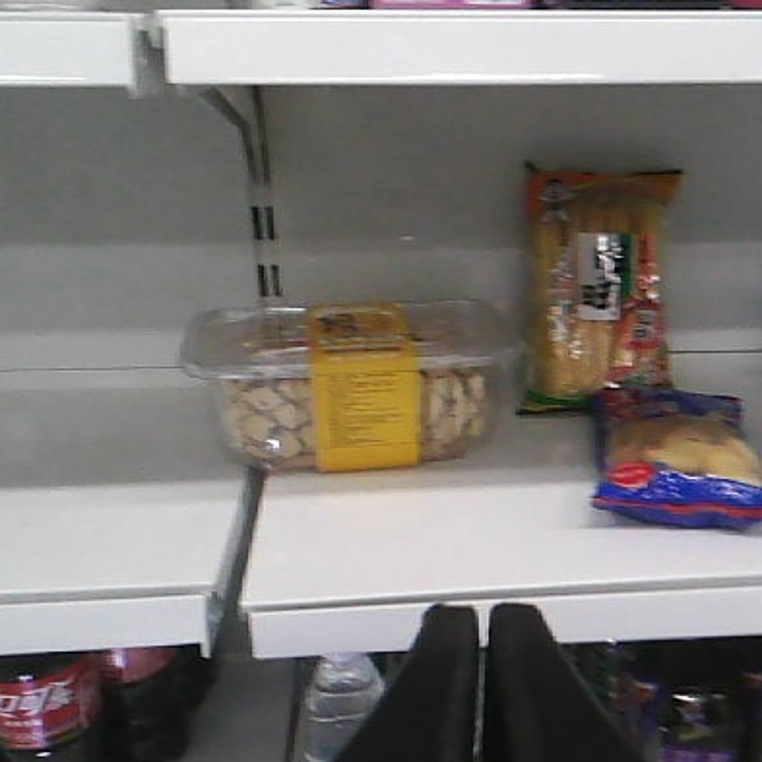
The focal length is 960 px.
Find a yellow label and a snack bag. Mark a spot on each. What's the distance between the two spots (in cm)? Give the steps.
Yellow label: at (365, 367), depth ≈ 64.1 cm
Snack bag: at (675, 464), depth ≈ 61.0 cm
Difference across the image ≈ 21.1 cm
Depth difference = 64.1 - 61.0 = 3.1 cm
Distance = √(difference across the image² + depth difference²) = √(21.1² + 3.1²) = 21.3 cm
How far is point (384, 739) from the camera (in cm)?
8.4
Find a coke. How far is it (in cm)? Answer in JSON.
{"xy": [43, 698], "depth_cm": 67.8}
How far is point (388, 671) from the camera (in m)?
0.616
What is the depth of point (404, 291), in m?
0.838
